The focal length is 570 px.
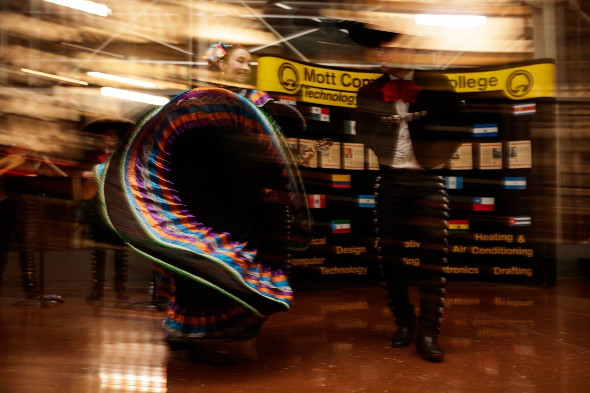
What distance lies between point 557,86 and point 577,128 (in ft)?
3.65

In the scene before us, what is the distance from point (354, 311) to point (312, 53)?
2.43 meters

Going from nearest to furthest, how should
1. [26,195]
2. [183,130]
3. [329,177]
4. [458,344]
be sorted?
[183,130] → [458,344] → [26,195] → [329,177]

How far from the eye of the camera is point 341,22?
4770 mm

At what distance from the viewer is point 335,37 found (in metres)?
4.93

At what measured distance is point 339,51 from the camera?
4957 mm

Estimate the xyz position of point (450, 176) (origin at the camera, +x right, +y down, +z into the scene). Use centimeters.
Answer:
(132, -17, 482)

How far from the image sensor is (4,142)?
3684 mm

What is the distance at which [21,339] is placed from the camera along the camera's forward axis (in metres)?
2.84

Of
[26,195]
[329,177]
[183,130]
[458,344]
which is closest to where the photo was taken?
[183,130]

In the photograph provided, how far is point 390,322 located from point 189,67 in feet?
9.82

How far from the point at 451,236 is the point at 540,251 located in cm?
73

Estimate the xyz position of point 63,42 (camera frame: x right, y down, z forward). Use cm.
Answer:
(-202, -135, 495)

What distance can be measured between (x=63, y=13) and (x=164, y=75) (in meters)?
1.02

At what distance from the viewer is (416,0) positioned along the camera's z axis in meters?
2.49

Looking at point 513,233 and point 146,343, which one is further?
point 513,233

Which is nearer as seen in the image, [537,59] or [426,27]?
[426,27]

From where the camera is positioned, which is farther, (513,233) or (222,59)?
(513,233)

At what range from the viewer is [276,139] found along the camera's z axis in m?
2.36

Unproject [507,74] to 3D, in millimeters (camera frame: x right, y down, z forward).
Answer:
(1751, -1006, 4664)

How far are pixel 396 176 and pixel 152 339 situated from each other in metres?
1.49

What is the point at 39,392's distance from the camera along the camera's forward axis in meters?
1.97

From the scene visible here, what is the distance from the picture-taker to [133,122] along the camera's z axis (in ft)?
13.4
